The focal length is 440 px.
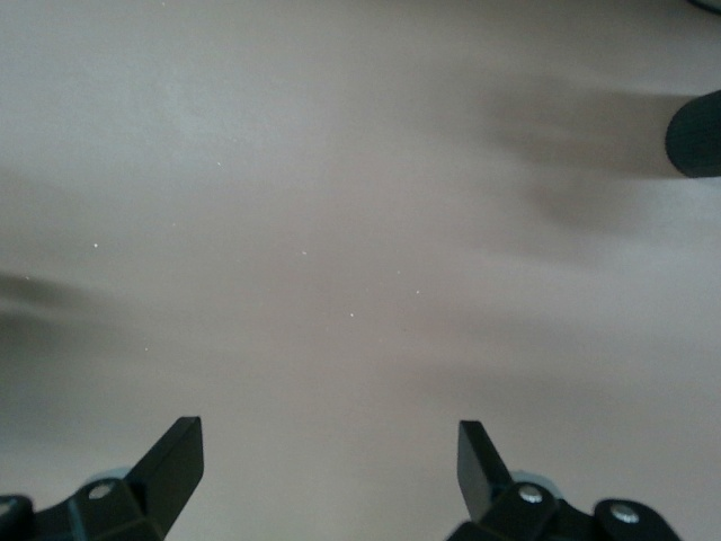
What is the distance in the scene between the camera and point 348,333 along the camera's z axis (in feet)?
1.839

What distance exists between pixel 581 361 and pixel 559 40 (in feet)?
1.288

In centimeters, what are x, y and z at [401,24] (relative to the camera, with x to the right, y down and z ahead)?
(4.4, -28.6, 49.8)

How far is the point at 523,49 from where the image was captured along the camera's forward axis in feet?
1.641

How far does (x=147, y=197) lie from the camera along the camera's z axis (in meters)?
0.536

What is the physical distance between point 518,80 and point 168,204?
1.465 feet

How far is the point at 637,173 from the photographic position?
1.710 feet

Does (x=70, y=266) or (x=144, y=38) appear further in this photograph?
(x=70, y=266)

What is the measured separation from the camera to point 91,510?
0.100 metres

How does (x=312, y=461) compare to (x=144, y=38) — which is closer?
(x=144, y=38)

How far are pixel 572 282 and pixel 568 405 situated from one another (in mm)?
165

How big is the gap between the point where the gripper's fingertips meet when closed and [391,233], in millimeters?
392

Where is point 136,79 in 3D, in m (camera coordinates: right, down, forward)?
(-0.269, -0.229, 0.513)

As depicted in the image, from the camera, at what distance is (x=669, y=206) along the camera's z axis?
1.730 ft

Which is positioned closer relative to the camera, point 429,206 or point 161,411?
point 429,206

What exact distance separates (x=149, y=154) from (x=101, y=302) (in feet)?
0.657

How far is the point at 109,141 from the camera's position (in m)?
0.526

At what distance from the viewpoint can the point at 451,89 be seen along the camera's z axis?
0.509 metres

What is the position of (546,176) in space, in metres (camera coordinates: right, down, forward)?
(0.221, -0.116, 0.524)

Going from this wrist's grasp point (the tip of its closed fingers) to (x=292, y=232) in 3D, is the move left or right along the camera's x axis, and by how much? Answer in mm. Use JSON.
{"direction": "left", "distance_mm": 77}

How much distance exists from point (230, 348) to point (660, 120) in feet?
1.960

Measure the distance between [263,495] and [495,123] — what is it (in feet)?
1.887

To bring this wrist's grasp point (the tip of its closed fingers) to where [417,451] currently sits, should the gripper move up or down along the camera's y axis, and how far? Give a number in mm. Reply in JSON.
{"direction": "down", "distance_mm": 182}

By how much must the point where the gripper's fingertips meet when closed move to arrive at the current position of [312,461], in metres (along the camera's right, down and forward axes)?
(-0.058, 0.198, 0.428)

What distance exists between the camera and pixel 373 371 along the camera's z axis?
56.8cm
